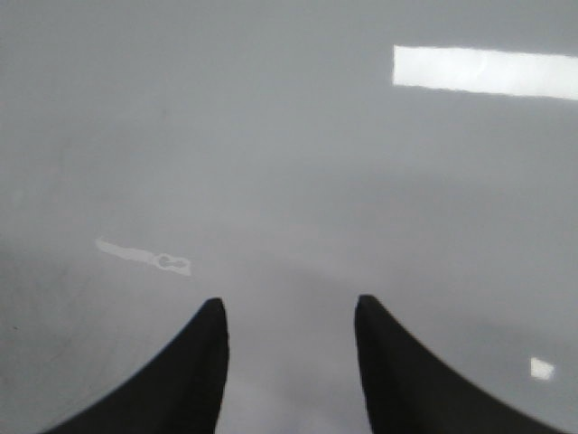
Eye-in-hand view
The camera is separated from the point at x=163, y=291 by 24.3 cm.
Along the camera's viewing axis, the point at x=77, y=358 is 25.3 cm out.
Looking through the camera, the point at x=301, y=310 is about 21.9 cm away.
distance from the point at x=275, y=212 to the point at x=163, y=291 is roughly 7.7 cm
The point at x=345, y=153 appears at a camera distance of 22.0 cm.
distance from the point at x=77, y=358 to the point at x=301, y=310 is roughly 13.6 cm
A string stretched from the point at x=345, y=153 to the point at x=338, y=65 would measure 4.5 cm.
